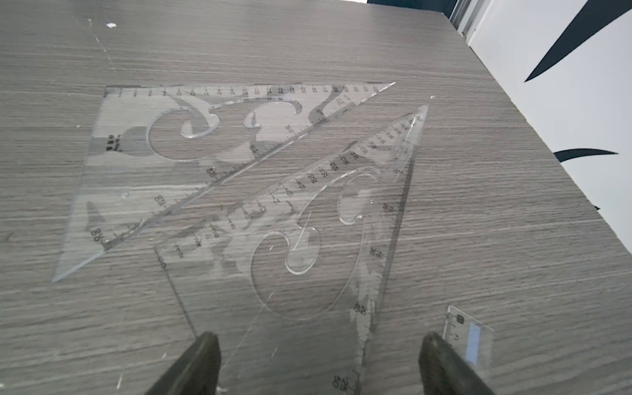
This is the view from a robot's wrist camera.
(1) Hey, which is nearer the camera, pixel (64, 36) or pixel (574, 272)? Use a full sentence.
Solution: Measured from the camera, the closer of pixel (64, 36) and pixel (574, 272) is pixel (574, 272).
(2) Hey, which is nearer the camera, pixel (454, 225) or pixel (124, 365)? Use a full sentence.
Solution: Measured from the camera, the closer of pixel (454, 225) and pixel (124, 365) is pixel (124, 365).
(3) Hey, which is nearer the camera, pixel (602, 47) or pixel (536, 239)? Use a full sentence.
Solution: Measured from the camera, the closer of pixel (602, 47) and pixel (536, 239) is pixel (536, 239).
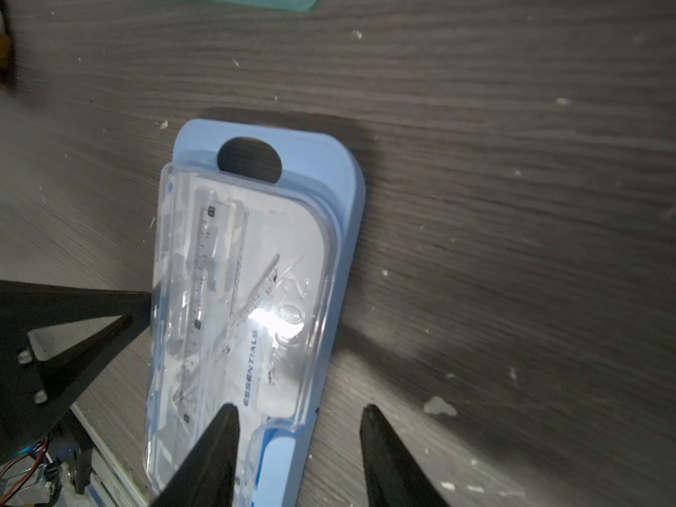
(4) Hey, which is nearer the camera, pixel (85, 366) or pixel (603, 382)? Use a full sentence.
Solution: Measured from the camera, the closer of pixel (85, 366) and pixel (603, 382) is pixel (603, 382).
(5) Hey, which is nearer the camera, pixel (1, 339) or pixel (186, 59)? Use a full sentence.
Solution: Measured from the camera, the closer of pixel (1, 339) and pixel (186, 59) is pixel (1, 339).
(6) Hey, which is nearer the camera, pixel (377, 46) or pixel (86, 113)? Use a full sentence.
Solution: Measured from the camera, the closer of pixel (377, 46) and pixel (86, 113) is pixel (377, 46).
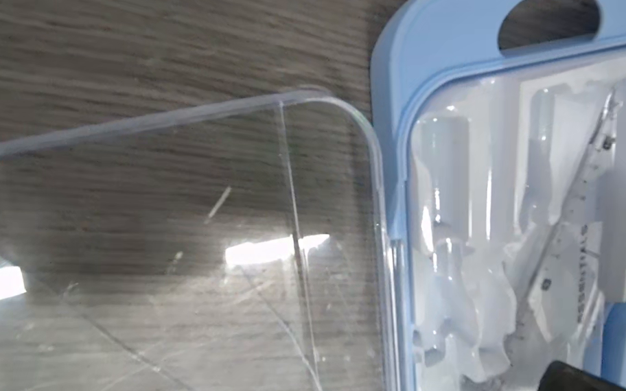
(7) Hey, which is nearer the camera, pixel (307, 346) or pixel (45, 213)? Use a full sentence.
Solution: Measured from the camera, the closer of pixel (307, 346) and pixel (45, 213) is pixel (45, 213).
